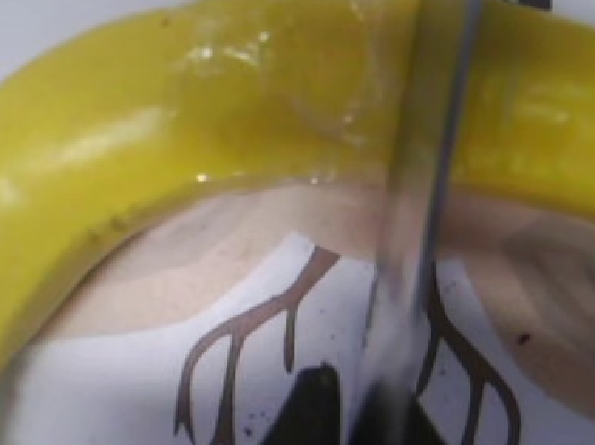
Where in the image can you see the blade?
(435, 175)

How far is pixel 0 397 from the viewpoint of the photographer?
154 millimetres

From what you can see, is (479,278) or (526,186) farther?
(479,278)

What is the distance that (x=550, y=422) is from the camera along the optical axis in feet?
0.482

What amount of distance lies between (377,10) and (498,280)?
0.060 metres

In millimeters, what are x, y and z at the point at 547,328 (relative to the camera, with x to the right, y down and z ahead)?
(49, 21, 147)

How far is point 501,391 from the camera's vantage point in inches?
5.81

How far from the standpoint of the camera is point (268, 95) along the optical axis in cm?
11.7

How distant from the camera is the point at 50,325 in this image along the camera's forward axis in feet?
0.502

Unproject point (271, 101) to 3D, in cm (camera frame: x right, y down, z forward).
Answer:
(-0.4, -1.9, 11.7)

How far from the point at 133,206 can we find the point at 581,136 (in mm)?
71

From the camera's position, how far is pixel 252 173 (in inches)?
4.73

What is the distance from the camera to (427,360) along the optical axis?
148 mm

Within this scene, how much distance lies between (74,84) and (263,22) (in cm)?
3.1

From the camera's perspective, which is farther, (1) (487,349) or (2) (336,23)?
(1) (487,349)

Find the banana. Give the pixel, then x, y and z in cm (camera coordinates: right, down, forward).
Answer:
(147, 129), at (-2.3, -1.4, 11.8)

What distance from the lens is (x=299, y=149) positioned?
0.119m

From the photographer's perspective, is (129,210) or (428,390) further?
(428,390)
